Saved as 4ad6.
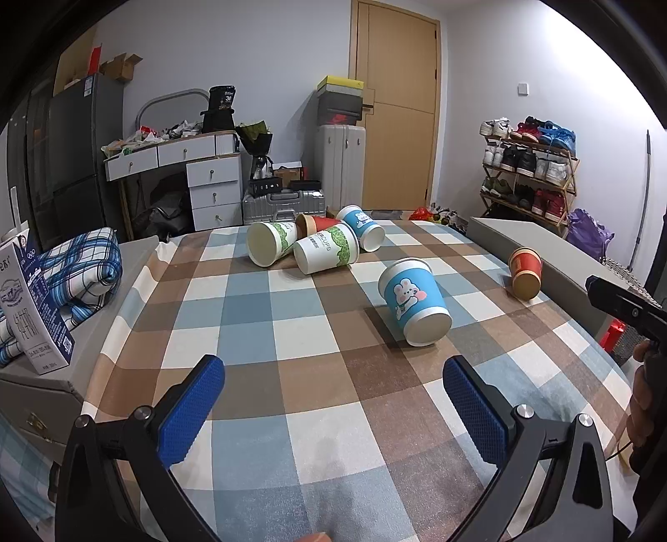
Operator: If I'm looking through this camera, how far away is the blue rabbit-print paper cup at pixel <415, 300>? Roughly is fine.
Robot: ~25 centimeters
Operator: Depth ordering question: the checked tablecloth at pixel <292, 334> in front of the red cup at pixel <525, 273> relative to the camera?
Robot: yes
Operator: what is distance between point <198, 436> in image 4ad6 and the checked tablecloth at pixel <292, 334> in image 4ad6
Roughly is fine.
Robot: ~15 centimeters
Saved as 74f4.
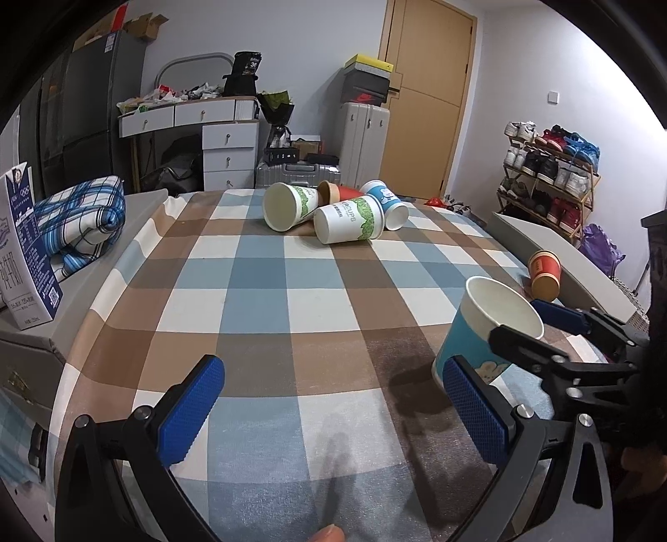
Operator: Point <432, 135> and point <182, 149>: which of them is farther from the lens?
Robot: point <432, 135>
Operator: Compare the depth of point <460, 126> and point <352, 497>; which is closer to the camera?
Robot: point <352, 497>
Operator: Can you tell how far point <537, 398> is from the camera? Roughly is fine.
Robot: ~18 centimeters
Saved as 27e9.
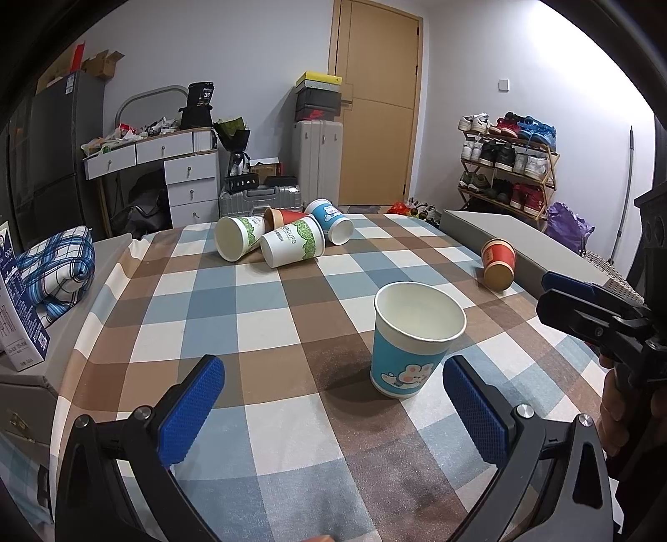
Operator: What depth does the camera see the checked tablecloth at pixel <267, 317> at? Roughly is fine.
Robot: ~28 centimeters
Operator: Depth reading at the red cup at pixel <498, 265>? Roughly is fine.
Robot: ~35 centimeters
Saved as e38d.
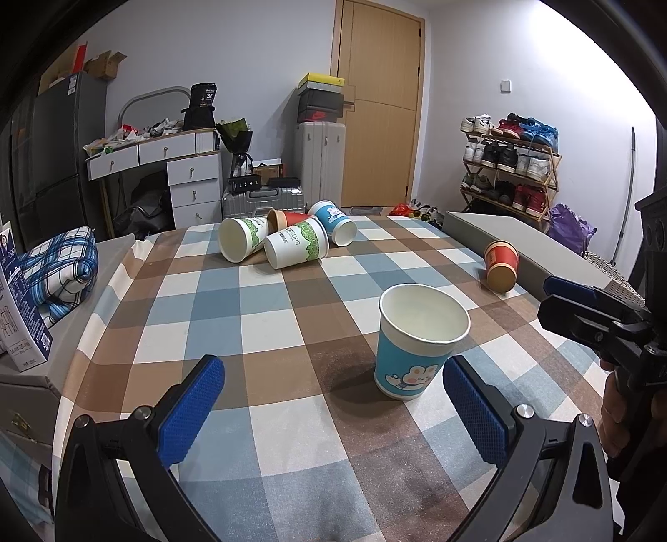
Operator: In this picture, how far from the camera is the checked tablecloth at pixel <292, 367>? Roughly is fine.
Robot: ~23 centimeters
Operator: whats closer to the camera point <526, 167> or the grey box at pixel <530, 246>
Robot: the grey box at pixel <530, 246>
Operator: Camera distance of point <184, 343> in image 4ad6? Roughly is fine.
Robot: ~25 centimeters
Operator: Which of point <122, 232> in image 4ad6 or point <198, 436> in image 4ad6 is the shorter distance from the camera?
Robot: point <198, 436> in image 4ad6
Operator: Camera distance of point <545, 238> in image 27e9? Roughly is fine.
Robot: ~54 centimeters
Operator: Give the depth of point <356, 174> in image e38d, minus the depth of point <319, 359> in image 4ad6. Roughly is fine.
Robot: 186 centimeters
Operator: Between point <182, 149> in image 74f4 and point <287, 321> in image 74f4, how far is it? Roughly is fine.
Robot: ~189 centimeters
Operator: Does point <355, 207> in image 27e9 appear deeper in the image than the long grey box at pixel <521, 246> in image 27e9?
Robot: yes
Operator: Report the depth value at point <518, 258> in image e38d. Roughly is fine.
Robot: ~41 centimeters
